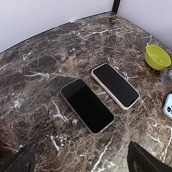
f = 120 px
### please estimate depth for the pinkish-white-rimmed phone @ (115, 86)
339 millimetres.

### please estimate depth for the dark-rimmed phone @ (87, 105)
299 millimetres.

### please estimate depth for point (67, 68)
372 millimetres.

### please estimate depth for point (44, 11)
432 millimetres.

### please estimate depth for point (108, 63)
401 millimetres.

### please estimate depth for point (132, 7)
633 millimetres.

